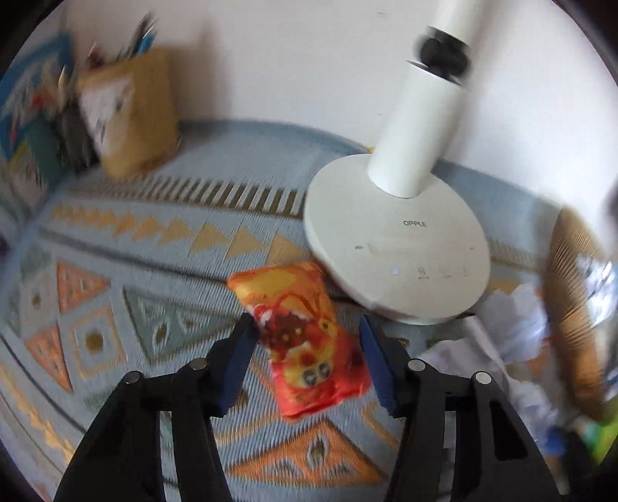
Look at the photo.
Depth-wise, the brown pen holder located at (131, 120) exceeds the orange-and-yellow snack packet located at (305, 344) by 3 centimetres.
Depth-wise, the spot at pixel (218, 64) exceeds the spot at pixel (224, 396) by 10 centimetres.
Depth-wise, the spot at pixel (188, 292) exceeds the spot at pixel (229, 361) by 5 centimetres.
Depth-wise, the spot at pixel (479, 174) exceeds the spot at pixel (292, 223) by 5 centimetres.
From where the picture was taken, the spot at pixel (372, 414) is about 11 centimetres away.
